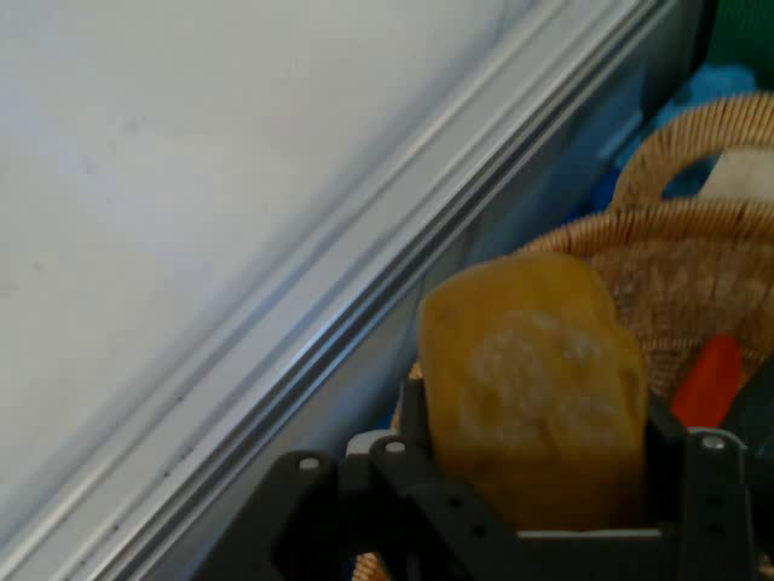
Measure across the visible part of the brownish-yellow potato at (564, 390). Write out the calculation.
True span ≈ 4.3 cm
Edge pixels: (428, 402), (645, 384)
Apparent span = √((645 − 428)² + (402 − 384)²) = 218 px
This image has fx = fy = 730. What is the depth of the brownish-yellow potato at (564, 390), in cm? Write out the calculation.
Depth = focal length × true span / apparent span = 730 × 4.3 / 218 = 14.4 cm
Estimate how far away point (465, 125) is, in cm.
51.6
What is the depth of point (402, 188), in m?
0.498
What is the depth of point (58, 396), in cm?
45.4
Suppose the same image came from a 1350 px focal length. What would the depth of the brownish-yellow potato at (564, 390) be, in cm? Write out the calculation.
Depth = focal length × true span / apparent span = 1350 × 4.3 / 218 = 26.6 cm
